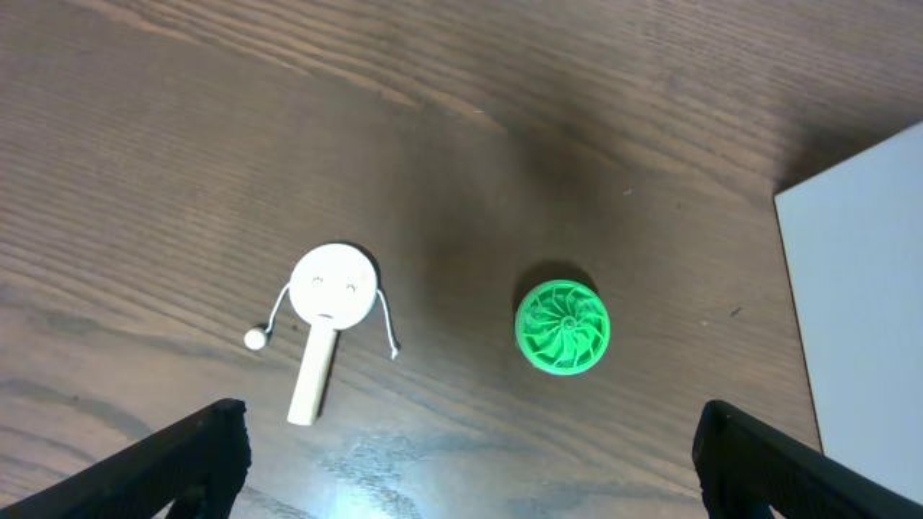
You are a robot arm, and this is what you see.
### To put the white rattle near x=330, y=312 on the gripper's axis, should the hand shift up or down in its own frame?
down

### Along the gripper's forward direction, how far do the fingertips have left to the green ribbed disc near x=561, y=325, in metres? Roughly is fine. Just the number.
0.14

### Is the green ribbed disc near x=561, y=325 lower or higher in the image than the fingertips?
Higher

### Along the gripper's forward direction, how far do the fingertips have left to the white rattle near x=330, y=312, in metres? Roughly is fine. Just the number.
0.16

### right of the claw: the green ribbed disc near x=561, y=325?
Yep

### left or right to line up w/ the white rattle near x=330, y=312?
left

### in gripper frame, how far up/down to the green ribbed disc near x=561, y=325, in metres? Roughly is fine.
down 0.07

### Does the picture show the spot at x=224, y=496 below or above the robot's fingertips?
Below

